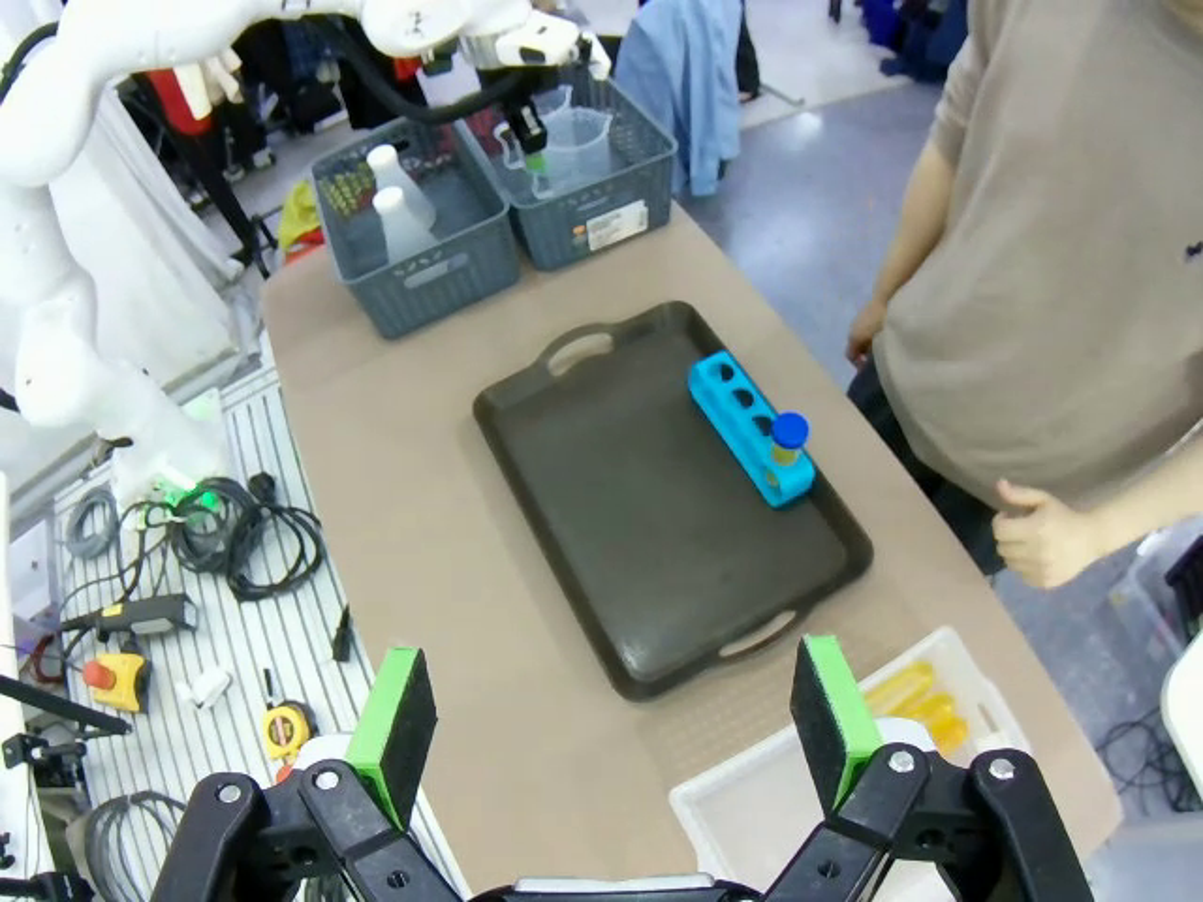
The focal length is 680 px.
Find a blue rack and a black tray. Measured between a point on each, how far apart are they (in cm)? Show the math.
Blue rack: at (724, 393), depth ≈ 69.4 cm
Black tray: at (673, 562), depth ≈ 67.5 cm
Difference in the image plane ≈ 17.9 cm
Depth difference = 69.4 - 67.5 = 1.9 cm
Total distance = sqrt(difference in the image plane^2 + depth difference^2) = sqrt(17.9^2 + 1.9^2) = 18.0 cm
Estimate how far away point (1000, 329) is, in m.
0.57
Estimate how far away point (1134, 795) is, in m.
1.15
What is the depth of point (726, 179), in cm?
226.3
